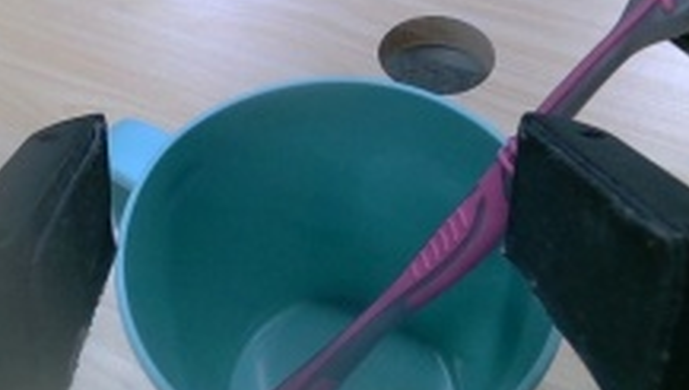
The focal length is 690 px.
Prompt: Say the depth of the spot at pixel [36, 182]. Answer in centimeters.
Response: Depth: 7.6 cm.

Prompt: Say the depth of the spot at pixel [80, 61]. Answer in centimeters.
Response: Depth: 31.1 cm.

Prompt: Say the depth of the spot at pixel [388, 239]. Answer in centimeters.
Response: Depth: 19.9 cm.

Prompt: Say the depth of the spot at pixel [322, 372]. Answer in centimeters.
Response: Depth: 18.0 cm.

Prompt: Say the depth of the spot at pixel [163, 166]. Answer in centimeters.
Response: Depth: 15.0 cm.

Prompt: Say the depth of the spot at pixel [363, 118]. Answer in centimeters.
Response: Depth: 16.8 cm.

